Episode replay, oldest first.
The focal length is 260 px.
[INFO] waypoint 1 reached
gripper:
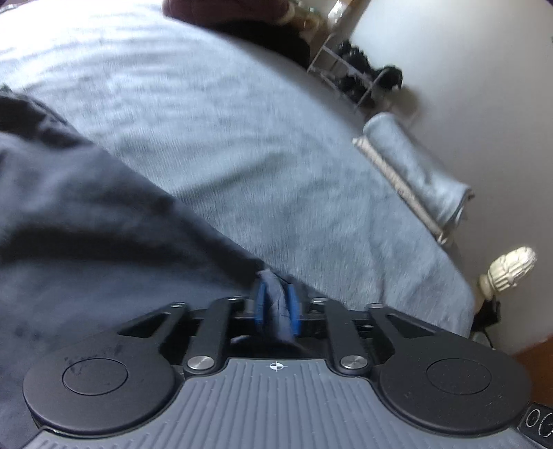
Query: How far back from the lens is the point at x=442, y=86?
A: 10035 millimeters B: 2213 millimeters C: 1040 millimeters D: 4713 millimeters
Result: C
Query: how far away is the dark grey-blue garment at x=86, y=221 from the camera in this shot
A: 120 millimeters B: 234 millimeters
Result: A
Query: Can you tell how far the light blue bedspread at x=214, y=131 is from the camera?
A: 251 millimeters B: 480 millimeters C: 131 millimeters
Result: A
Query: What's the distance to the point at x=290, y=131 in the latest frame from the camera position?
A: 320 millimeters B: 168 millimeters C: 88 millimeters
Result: A
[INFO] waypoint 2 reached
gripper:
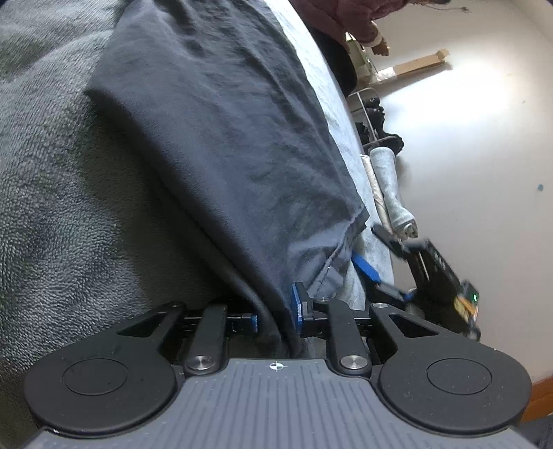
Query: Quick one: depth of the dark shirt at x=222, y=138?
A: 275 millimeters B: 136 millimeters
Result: B
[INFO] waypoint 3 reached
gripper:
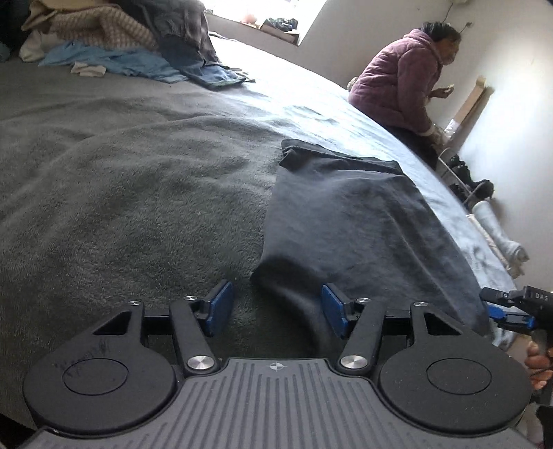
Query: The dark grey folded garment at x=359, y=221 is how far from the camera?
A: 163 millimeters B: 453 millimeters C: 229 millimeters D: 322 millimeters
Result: C
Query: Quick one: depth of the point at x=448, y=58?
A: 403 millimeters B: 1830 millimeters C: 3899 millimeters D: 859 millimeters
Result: D
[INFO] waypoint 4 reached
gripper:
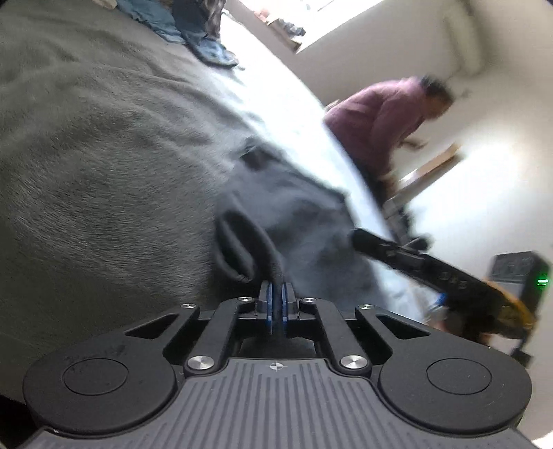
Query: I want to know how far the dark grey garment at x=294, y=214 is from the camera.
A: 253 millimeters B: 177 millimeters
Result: A
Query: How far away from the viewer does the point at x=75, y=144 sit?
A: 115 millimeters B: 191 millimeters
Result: A
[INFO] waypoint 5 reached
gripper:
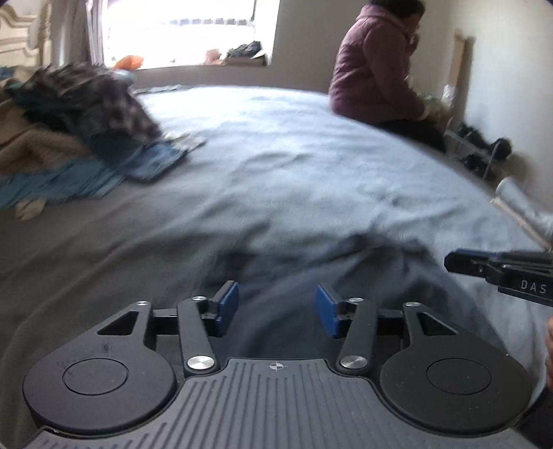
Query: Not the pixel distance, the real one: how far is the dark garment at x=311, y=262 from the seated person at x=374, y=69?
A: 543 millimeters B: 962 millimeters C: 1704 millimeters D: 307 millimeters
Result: B
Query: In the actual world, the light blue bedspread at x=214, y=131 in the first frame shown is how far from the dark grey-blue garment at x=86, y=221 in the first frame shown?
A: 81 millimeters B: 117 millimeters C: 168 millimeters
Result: C
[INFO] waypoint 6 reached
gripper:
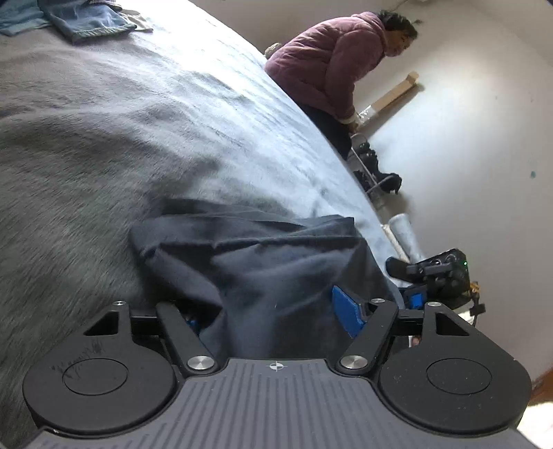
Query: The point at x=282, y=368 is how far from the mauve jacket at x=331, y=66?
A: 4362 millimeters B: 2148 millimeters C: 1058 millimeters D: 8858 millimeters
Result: C
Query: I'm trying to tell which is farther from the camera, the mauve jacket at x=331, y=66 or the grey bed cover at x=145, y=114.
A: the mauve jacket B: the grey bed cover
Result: A
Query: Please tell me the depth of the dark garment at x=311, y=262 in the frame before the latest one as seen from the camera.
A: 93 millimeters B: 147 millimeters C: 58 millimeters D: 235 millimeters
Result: D
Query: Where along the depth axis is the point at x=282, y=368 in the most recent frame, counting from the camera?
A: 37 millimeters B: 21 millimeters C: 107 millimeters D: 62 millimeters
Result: D
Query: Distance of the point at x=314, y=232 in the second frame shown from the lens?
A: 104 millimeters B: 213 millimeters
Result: B
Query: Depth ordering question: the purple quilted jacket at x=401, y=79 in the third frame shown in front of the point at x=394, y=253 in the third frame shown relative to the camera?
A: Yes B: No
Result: B
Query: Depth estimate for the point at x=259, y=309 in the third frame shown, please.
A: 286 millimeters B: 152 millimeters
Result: B
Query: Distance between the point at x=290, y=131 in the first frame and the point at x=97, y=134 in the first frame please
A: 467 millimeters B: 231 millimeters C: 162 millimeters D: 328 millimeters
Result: B
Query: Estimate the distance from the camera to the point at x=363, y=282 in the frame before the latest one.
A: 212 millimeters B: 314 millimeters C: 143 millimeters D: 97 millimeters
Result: A
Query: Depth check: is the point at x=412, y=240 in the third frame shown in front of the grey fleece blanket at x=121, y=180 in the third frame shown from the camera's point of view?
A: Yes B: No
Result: B
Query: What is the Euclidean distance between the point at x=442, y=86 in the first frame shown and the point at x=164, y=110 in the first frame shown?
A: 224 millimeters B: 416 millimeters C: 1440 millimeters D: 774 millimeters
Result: C
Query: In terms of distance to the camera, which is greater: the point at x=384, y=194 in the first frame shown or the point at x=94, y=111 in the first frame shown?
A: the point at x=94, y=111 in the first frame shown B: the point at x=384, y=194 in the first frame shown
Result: B
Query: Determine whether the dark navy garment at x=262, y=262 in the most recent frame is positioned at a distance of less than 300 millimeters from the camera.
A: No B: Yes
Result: B
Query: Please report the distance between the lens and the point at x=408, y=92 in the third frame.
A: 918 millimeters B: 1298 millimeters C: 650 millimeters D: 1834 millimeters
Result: A
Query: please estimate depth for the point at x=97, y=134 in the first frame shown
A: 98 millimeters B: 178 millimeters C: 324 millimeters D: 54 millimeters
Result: B
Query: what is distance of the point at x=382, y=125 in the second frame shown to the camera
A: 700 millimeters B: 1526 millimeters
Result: B
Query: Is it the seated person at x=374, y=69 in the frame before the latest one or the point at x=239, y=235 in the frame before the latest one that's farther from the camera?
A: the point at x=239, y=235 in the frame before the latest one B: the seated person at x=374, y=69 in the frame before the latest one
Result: B
